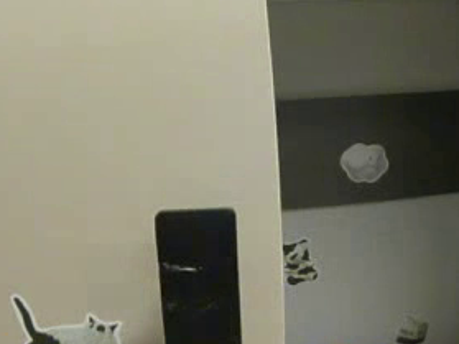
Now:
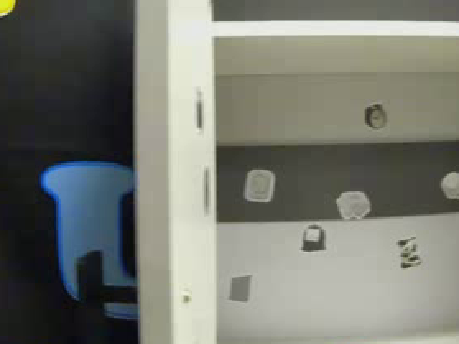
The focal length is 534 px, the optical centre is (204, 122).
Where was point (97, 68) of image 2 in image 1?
out of view
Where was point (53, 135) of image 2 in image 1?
out of view
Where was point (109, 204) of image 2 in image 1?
out of view
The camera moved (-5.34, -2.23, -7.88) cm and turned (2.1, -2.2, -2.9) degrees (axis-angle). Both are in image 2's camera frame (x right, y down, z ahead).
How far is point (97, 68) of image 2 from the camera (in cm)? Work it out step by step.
Match in image 1: out of view, so can't triangulate
Estimated depth ≈ 87.8 cm
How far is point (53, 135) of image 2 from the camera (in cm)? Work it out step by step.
Match in image 1: out of view, so can't triangulate
Estimated depth ≈ 86.4 cm
